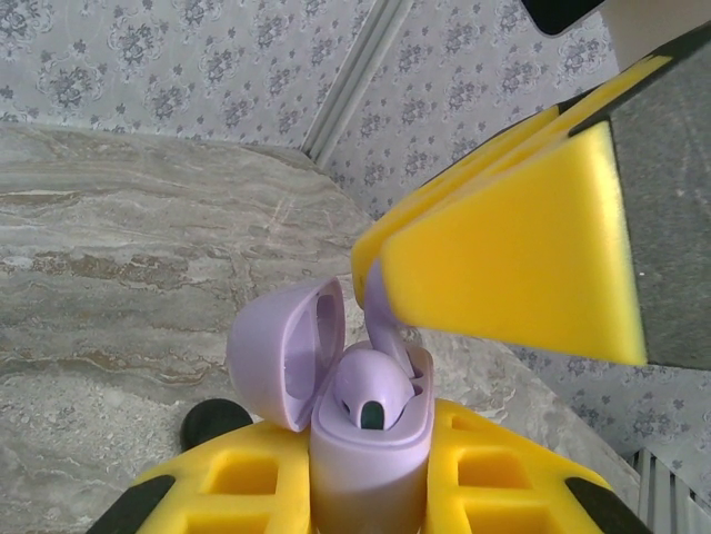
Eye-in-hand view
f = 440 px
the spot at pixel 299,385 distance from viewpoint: 74 mm
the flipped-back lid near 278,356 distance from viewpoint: 65 mm
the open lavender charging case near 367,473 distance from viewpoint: 64 mm
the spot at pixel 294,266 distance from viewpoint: 505 mm
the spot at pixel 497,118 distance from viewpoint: 665 mm
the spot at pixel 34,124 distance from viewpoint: 458 mm
